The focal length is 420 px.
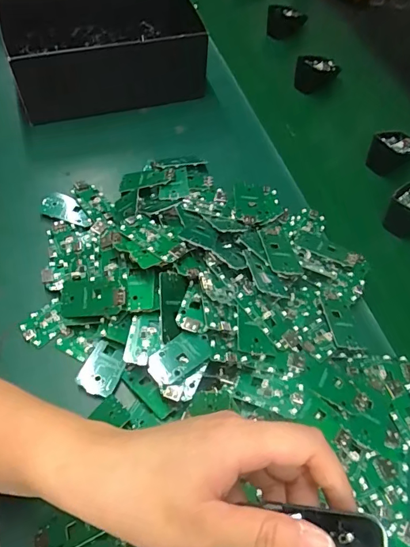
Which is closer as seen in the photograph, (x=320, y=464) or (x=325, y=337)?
(x=320, y=464)

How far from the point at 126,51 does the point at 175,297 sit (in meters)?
0.309

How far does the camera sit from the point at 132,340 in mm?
352

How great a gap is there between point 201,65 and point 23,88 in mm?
222

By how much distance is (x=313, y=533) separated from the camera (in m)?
0.176

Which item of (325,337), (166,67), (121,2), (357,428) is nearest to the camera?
(357,428)

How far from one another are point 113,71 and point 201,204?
202 mm

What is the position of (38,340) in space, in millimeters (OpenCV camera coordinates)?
(-147, 59, 374)

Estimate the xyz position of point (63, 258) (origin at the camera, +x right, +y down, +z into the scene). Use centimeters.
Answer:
(-13.4, -1.4, 39.7)

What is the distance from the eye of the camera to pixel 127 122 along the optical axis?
54.4 cm

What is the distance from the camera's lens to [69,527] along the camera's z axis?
289 millimetres

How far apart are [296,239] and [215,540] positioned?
31.9cm

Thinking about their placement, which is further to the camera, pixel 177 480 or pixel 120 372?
pixel 120 372

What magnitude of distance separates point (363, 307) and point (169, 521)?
0.997 feet

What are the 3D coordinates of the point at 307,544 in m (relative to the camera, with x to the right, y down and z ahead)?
(0.042, 0.112, 0.174)

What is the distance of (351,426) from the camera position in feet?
1.066

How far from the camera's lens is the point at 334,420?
325 mm

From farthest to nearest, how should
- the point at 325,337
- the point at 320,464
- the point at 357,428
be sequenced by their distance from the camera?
the point at 325,337
the point at 357,428
the point at 320,464

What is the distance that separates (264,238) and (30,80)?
0.325m

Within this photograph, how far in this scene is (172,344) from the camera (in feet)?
1.134

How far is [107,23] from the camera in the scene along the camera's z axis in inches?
24.13

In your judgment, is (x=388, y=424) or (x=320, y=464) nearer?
(x=320, y=464)

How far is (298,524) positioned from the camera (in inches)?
7.04
